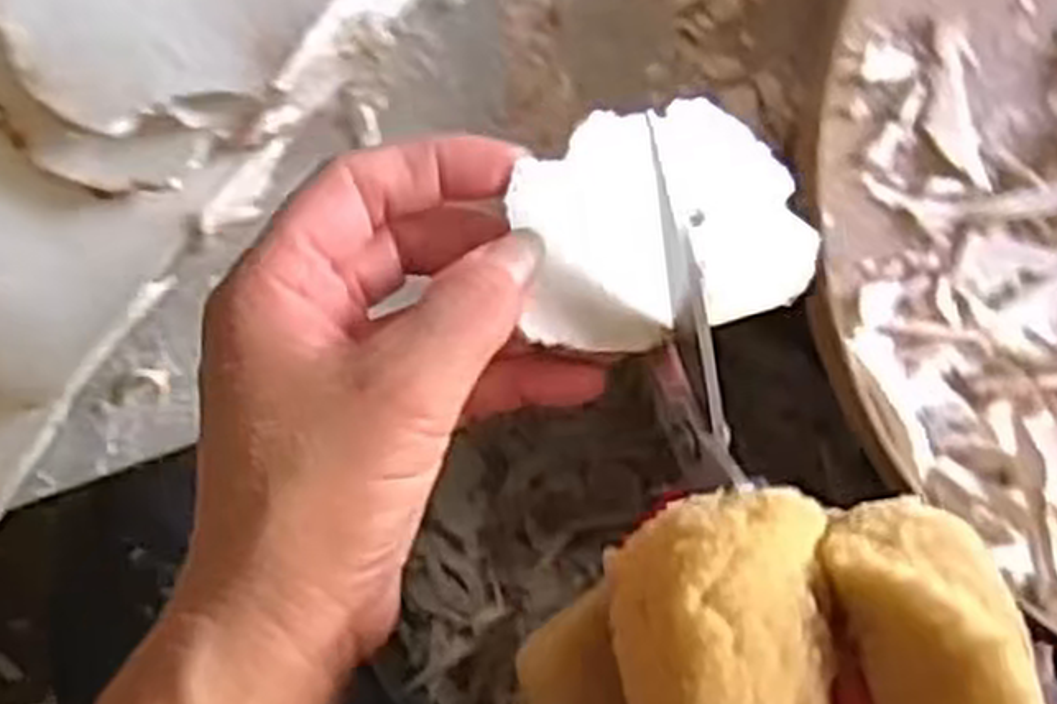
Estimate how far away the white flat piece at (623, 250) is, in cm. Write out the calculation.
Edge pixels: (511, 230), (817, 232)
Actual size ≈ 7.4 cm
Apparent size = √((817 − 511)² + (232 − 230)²) = 306 px
Focal length ≈ 1310 px
Depth = focal length × actual size ÷ apparent size = 1310 × 7.4 ÷ 306 = 31.7 cm
